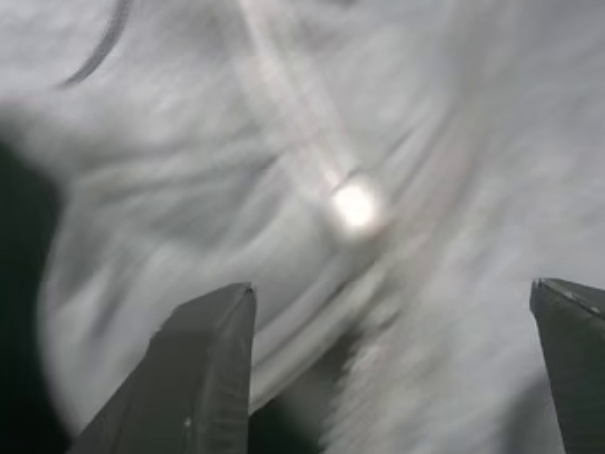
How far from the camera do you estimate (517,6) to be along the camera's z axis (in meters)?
0.185

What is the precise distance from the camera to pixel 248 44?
180 mm

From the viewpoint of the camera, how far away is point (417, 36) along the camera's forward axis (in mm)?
180

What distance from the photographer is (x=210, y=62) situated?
0.179 m

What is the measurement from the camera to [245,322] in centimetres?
9.5

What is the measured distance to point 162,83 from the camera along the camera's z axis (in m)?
0.178

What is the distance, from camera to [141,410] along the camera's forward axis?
7.0cm

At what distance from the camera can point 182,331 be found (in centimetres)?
8.2

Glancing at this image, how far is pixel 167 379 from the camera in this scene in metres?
0.073

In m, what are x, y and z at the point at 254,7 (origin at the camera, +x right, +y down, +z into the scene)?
(-0.013, -0.058, 0.186)
